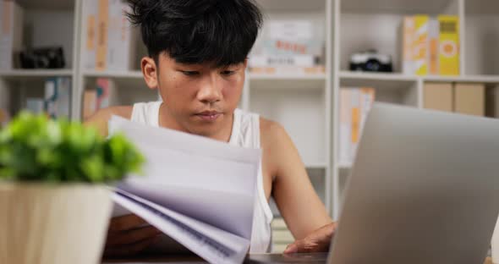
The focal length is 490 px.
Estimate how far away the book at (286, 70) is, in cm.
232.0
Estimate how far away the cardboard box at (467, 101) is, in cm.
228.5
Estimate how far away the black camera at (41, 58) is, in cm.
236.3
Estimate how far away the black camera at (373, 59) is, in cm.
240.8
